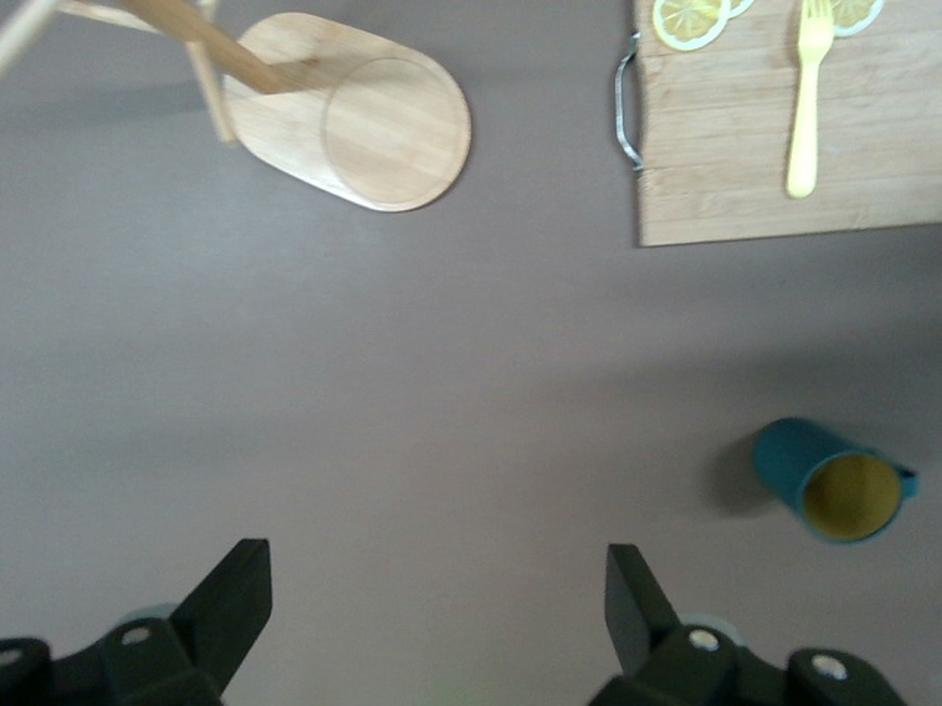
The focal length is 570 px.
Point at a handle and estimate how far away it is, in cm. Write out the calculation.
Position in the image: (802, 165)
Edge pixels: (799, 198), (815, 65)
Size in pixels = √((815 - 799)² + (198 - 65)²) = 134 px
Physical size ≈ 10.5 cm
Distance from the camera = focal length · physical size / size in pixels = 570 · 10.5 / 134 = 44.7 cm
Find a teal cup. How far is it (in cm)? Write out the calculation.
Position in the image: (839, 484)
Edge pixels: (807, 525), (848, 442)
Size in pixels = √((848 - 807)² + (525 - 442)²) = 93 px
Physical size ≈ 8.1 cm
Distance from the camera = focal length · physical size / size in pixels = 570 · 8.1 / 93 = 49.6 cm
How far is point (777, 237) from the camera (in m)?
0.510
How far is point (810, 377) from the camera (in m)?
0.535
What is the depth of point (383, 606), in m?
0.595
